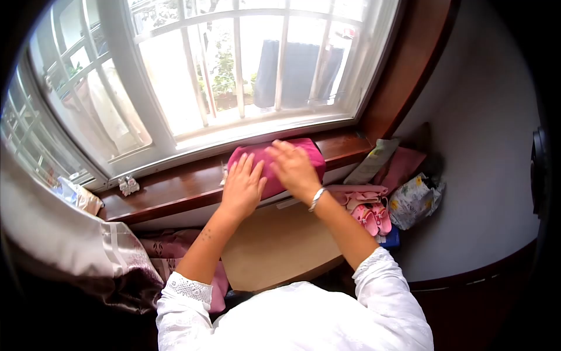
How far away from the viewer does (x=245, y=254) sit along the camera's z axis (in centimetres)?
52.0

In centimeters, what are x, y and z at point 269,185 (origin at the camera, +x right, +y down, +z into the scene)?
(-0.9, 4.1, 55.1)

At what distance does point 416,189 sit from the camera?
52.3 centimetres

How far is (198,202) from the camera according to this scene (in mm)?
432

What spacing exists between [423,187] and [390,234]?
259 mm

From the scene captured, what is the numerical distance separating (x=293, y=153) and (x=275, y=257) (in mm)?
323

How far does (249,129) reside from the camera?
0.52 m

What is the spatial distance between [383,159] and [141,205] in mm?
849

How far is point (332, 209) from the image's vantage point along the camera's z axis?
35.7 centimetres

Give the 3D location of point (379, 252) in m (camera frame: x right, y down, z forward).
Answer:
(0.218, 0.162, 0.292)

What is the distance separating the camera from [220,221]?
0.34 m

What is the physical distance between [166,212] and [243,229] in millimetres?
259

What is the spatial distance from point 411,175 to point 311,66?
0.60m

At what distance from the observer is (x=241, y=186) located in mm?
387

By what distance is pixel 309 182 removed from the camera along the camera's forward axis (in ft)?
1.28

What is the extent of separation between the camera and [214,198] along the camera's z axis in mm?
447

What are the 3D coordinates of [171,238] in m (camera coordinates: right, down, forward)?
(-0.349, 0.229, 0.524)
